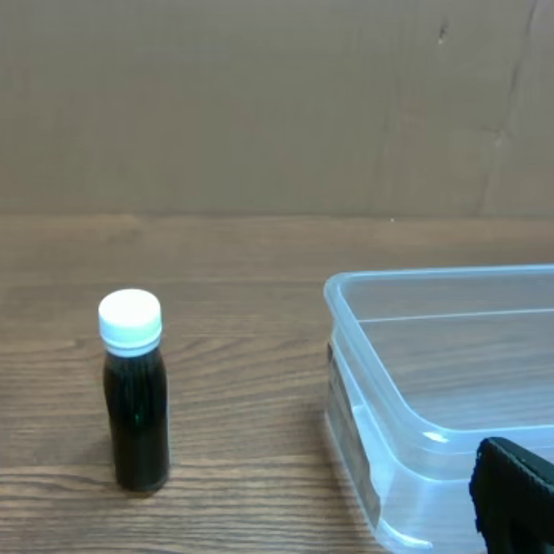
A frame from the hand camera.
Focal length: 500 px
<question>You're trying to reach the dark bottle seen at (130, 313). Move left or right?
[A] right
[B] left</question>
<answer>B</answer>
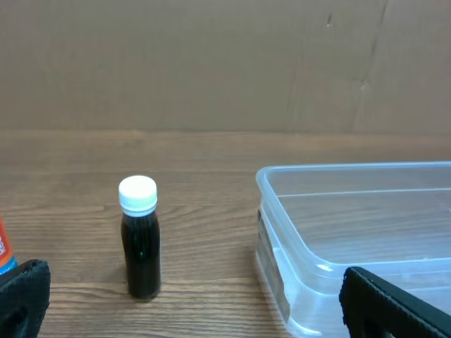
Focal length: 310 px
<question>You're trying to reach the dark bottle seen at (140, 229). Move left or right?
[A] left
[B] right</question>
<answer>A</answer>
